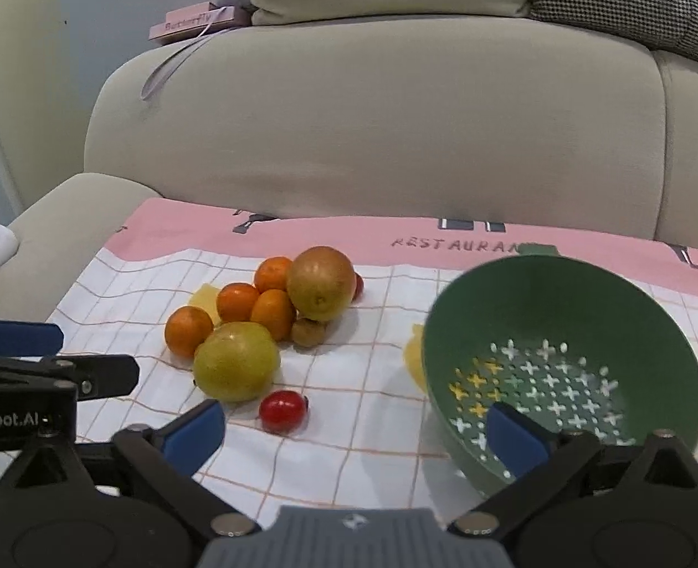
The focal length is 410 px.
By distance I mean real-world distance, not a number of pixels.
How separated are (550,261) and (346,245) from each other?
25.3 cm

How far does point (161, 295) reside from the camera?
1.428 feet

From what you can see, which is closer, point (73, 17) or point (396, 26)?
point (396, 26)

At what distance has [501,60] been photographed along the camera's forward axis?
447mm

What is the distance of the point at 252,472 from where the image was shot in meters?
0.263

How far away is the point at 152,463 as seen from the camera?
0.227 feet

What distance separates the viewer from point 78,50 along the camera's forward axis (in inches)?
30.88

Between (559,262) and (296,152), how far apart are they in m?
0.387

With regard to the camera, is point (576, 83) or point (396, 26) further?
point (396, 26)

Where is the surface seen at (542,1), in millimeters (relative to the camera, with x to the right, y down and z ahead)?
(267, -402, 437)

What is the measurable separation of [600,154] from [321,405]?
448mm

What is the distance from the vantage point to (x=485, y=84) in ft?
1.504

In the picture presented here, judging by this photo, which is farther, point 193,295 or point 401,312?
point 193,295

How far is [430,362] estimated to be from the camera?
0.240 m

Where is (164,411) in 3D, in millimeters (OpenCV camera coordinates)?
(-156, 105, 311)

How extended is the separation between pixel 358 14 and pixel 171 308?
18.44 inches

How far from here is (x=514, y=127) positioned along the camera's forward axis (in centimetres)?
46.2

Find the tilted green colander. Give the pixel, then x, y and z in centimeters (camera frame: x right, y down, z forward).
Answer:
(555, 320), at (16.6, 2.8, 30.2)
